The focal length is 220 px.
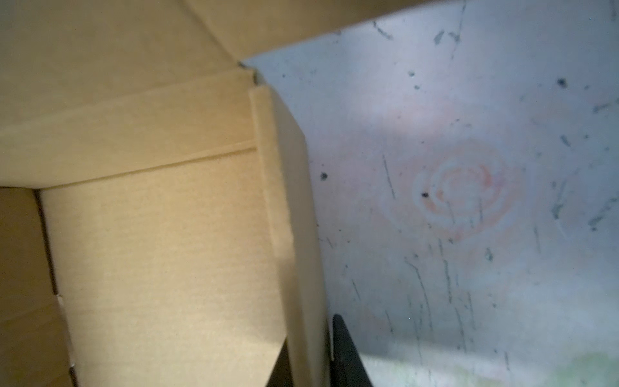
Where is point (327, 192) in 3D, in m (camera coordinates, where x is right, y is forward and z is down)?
(0.006, 0.097, -0.004)

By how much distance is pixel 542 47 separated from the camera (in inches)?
3.28

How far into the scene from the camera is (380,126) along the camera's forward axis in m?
0.093

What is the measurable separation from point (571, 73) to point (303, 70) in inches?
4.06

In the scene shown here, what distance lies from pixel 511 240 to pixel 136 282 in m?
0.174

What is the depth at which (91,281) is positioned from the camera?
0.113 meters

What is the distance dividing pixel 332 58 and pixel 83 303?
0.560 feet

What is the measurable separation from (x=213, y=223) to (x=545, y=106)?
0.145 metres

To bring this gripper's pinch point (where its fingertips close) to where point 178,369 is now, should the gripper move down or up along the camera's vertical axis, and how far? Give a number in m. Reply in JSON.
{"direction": "down", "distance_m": 0.029}

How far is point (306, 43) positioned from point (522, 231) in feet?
0.379

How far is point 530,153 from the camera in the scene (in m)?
0.086

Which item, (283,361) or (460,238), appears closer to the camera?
(283,361)

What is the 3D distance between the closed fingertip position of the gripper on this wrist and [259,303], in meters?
0.028

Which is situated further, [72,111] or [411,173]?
[411,173]

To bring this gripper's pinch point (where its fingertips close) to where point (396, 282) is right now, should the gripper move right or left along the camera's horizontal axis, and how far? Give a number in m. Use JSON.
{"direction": "right", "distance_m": 0.037}

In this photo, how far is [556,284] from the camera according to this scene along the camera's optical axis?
0.088m

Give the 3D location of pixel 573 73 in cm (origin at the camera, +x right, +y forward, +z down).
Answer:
(9.8, 8.3, -4.6)

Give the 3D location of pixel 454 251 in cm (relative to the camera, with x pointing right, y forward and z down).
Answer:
(5.9, 9.2, 1.9)

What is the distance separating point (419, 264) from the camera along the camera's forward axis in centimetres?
9.5

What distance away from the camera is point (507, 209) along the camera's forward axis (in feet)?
0.291

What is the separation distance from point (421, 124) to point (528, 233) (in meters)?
0.059

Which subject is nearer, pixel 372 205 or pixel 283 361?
pixel 283 361

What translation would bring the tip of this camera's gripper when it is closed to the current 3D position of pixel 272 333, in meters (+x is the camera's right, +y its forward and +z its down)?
(-0.019, 0.010, 0.008)

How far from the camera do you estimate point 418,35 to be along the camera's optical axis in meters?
0.088

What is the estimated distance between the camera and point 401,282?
0.315 ft
